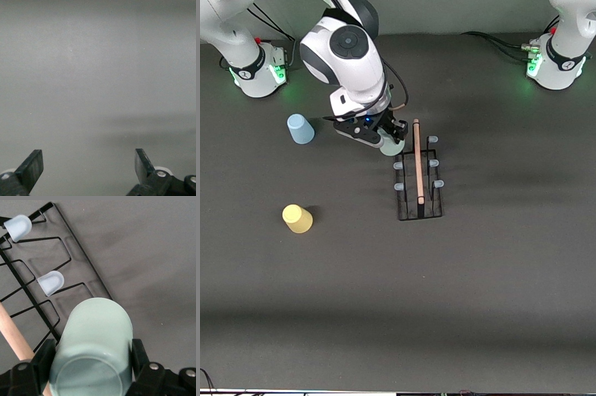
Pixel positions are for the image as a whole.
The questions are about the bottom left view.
Query: Could you tell me the width of the capped prong at (50,282)?
Options: 12 mm | 53 mm | 25 mm | 6 mm
Result: 25 mm
Query: How far is the capped prong at (50,282) located from the cup at (93,341)?
Options: 87 mm | 25 mm | 163 mm | 47 mm
Result: 87 mm
Query: Determine whether the capped prong at (50,282) or the cup at (93,341) is closer to the camera.
Options: the capped prong | the cup
Result: the cup
